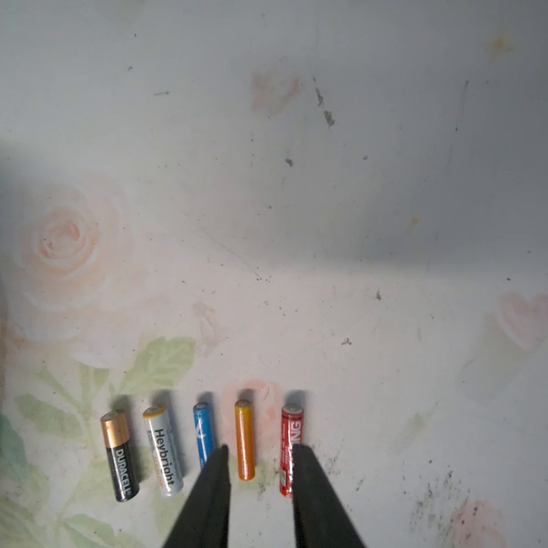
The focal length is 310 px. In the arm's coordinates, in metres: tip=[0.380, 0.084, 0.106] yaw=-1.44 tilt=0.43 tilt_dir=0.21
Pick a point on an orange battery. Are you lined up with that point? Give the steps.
Orange battery: at (241, 408)
Going straight down, the gripper lands at: (257, 363)
Gap right in the image ≈ -0.009 m
Gap up in the image ≈ -0.023 m
Image right, in the arm's axes = (cos(yaw), sin(yaw)) = (cos(-1.44), sin(-1.44)) = (0.130, -0.991)
Image up, in the arm's axes = (-sin(yaw), cos(yaw)) = (0.991, 0.130)
Move = gap right × image right + gap up × image up = -0.009 × (0.130, -0.991) + (-0.023) × (0.991, 0.130) = (-0.024, 0.006) m
New position = tip + move = (0.380, 0.084) + (-0.024, 0.006) = (0.356, 0.090) m
Length of the move = √((-0.024)² + 0.006²) = 0.025 m
Lined up (within 0.02 m)? 0.025 ≥ 0.02, so no
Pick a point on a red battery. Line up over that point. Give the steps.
Red battery: at (292, 412)
Going straight down, the gripper lands at: (257, 363)
Gap right in the image ≈ 0.021 m
Gap up in the image ≈ -0.024 m
Image right, in the arm's axes = (cos(yaw), sin(yaw)) = (cos(-1.44), sin(-1.44)) = (0.130, -0.991)
Image up, in the arm's axes = (-sin(yaw), cos(yaw)) = (0.991, 0.130)
Move = gap right × image right + gap up × image up = 0.021 × (0.130, -0.991) + (-0.024) × (0.991, 0.130) = (-0.021, -0.024) m
New position = tip + move = (0.380, 0.084) + (-0.021, -0.024) = (0.359, 0.060) m
Length of the move = √((-0.021)² + (-0.024)²) = 0.032 m
Lined up before moving (within 0.02 m)? 0.032 ≥ 0.02, so no
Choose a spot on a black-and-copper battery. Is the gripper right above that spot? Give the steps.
Black-and-copper battery: at (116, 430)
Going straight down, the gripper lands at: (257, 363)
Gap right in the image ≈ -0.083 m
Gap up in the image ≈ -0.036 m
Image right, in the arm's axes = (cos(yaw), sin(yaw)) = (cos(-1.44), sin(-1.44)) = (0.130, -0.991)
Image up, in the arm's axes = (-sin(yaw), cos(yaw)) = (0.991, 0.130)
Move = gap right × image right + gap up × image up = -0.083 × (0.130, -0.991) + (-0.036) × (0.991, 0.130) = (-0.046, 0.078) m
New position = tip + move = (0.380, 0.084) + (-0.046, 0.078) = (0.334, 0.162) m
Length of the move = √((-0.046)² + 0.078²) = 0.091 m
Lined up (within 0.02 m)? 0.091 ≥ 0.02, so no
